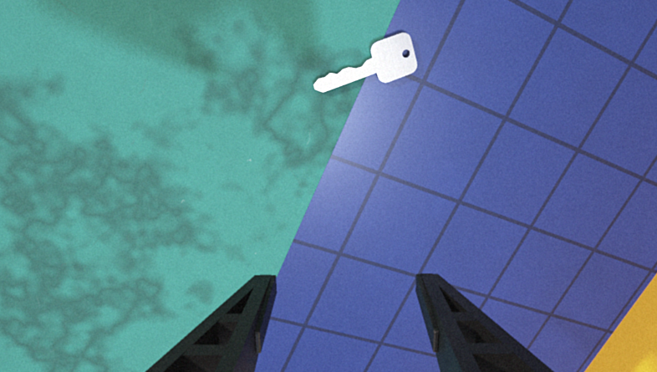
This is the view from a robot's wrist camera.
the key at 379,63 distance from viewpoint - 225 mm
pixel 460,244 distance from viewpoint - 280 mm
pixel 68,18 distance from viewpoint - 200 mm
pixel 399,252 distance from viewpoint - 275 mm
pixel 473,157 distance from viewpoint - 258 mm
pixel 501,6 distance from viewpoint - 227 mm
